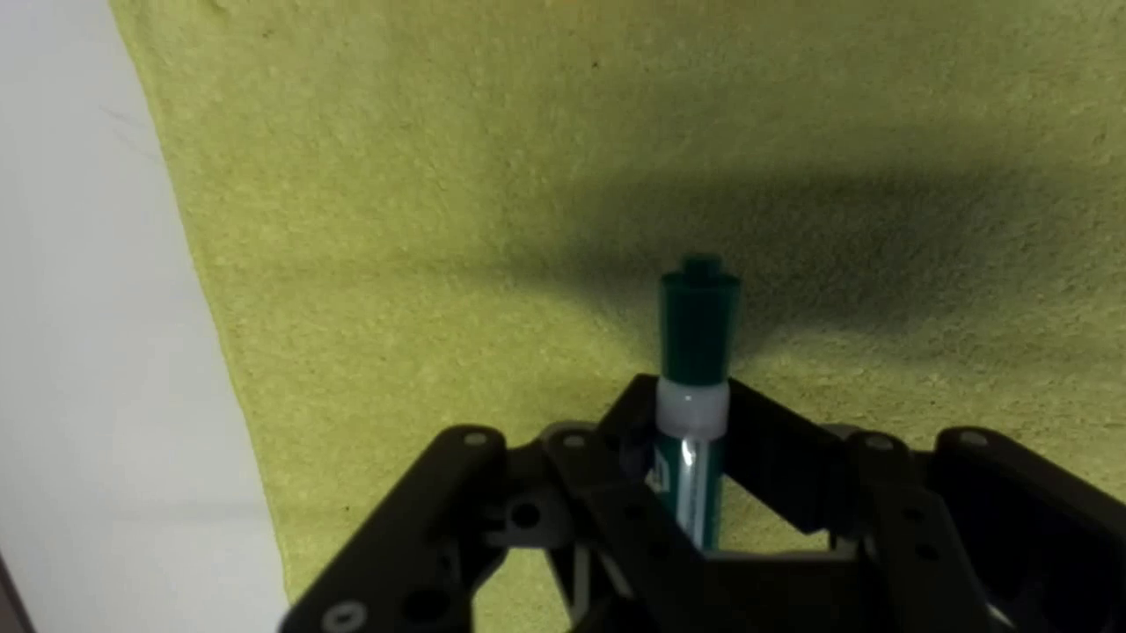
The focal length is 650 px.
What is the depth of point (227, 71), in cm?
18.6
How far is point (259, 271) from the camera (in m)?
0.205
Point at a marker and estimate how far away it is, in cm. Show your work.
Location: (698, 288)
Endpoints: (657, 398), (728, 405)
Size in pixels = √((728 − 657)² + (405 − 398)²) = 71 px
Real size ≈ 1.6 cm
Depth = focal length × real size ÷ size in pixels = 650 × 1.6 ÷ 71 = 14.6 cm
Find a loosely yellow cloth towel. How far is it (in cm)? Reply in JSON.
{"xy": [455, 163], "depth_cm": 18.5}
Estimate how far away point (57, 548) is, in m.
0.258
